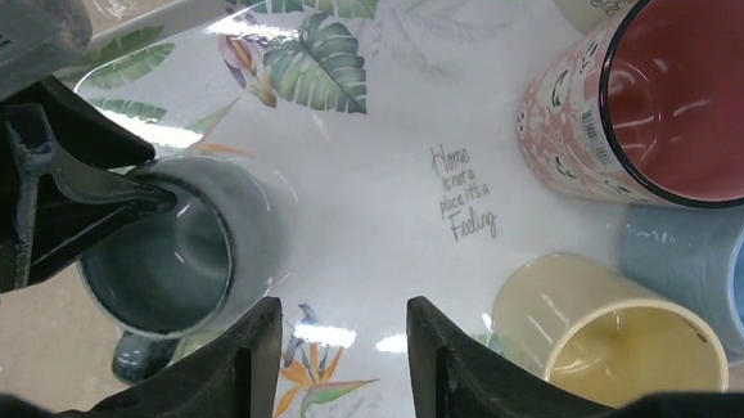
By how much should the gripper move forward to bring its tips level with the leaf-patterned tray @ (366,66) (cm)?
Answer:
Estimated 19.1 cm.
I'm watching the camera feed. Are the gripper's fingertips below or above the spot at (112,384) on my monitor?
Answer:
The gripper's fingertips appear above the spot at (112,384) in the picture.
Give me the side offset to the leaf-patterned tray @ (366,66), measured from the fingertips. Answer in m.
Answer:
Estimate: 0.013 m to the right.
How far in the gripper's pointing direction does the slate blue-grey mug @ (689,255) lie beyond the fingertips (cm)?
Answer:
The slate blue-grey mug @ (689,255): 6.8 cm.
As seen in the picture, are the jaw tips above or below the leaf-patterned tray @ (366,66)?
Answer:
The jaw tips appear below the leaf-patterned tray @ (366,66) in the picture.
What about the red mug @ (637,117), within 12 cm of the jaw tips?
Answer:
No.
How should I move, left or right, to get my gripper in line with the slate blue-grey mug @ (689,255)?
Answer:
Right!
